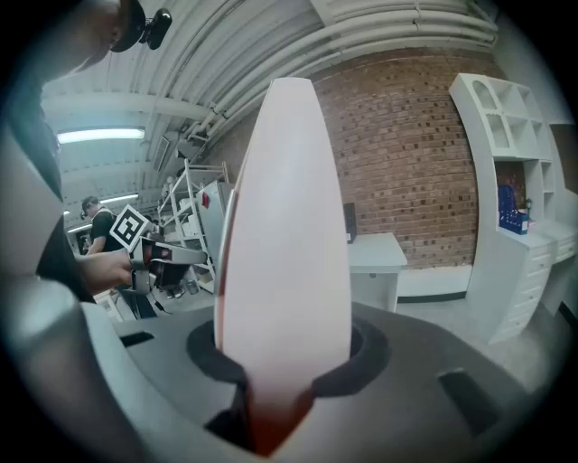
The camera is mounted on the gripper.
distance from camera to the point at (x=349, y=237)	1.00 meters
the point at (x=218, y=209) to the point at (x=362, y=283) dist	1.58 meters
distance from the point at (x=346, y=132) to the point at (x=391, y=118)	0.42 meters
